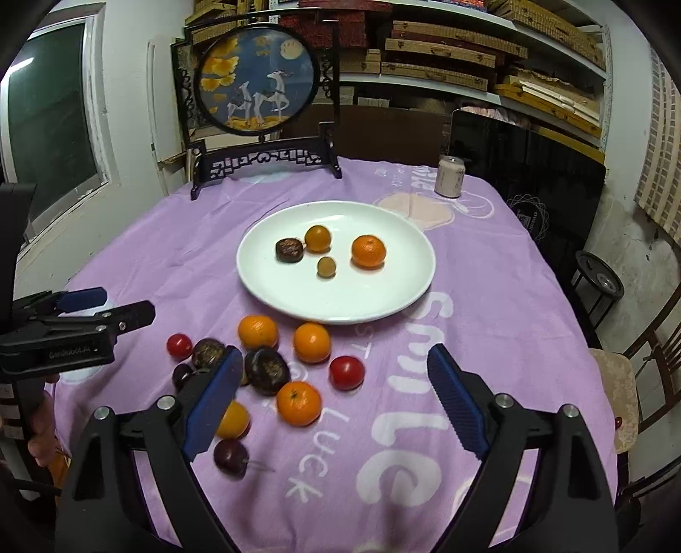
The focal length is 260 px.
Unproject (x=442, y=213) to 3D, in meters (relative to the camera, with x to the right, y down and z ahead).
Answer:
(0.206, -0.125, 0.473)

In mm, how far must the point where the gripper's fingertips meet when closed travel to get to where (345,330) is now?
147

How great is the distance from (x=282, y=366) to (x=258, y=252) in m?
0.18

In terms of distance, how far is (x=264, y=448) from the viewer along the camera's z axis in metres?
0.17

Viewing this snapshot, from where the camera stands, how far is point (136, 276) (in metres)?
0.33

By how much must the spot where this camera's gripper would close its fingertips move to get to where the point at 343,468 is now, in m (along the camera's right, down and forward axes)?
(0.004, 0.112, 0.035)

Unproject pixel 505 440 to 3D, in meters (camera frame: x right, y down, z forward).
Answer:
(0.047, 0.045, 0.051)

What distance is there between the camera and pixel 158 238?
416mm

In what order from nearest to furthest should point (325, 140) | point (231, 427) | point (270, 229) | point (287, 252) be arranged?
point (231, 427), point (287, 252), point (270, 229), point (325, 140)

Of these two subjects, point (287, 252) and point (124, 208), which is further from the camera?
point (124, 208)

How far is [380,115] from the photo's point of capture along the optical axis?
3.558ft

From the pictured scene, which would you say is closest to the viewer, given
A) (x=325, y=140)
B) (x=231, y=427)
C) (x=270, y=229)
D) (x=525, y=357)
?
(x=231, y=427)

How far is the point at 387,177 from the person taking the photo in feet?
2.08

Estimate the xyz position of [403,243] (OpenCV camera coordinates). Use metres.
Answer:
(0.096, -0.050, 0.370)

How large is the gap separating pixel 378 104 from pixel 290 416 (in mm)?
1359

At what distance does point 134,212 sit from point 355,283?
1.46 meters

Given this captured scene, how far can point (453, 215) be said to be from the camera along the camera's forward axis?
469 mm

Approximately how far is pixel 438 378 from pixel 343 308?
193mm

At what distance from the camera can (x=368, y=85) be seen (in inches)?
41.70

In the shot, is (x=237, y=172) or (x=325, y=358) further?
(x=237, y=172)

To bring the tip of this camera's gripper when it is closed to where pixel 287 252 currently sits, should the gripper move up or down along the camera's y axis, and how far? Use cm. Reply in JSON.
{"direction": "up", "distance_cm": 7.0}

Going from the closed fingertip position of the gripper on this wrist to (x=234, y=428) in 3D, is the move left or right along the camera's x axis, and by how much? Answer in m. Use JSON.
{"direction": "left", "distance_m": 0.082}

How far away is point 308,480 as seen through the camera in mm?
155

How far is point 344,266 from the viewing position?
0.34m

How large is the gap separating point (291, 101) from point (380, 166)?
0.31 meters

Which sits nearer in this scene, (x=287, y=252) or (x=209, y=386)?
(x=209, y=386)

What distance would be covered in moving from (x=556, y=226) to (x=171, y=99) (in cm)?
230.4
